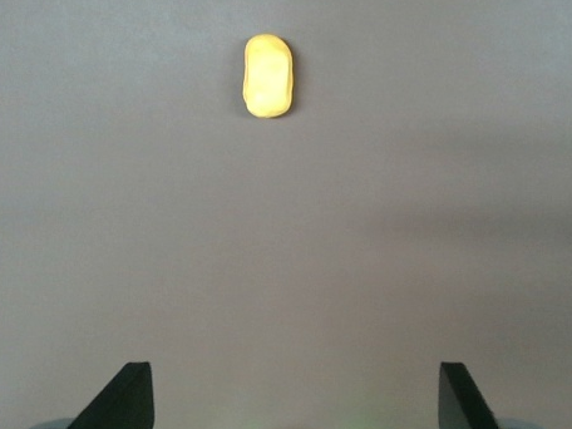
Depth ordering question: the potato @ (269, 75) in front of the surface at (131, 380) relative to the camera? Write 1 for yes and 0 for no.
0
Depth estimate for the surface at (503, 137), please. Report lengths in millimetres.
574 millimetres
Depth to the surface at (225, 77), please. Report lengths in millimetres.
595 millimetres
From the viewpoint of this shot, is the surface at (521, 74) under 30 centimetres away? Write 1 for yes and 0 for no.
0
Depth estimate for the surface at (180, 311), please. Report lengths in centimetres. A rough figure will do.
69 centimetres
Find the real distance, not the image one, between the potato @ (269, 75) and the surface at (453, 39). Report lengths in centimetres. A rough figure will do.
22 centimetres
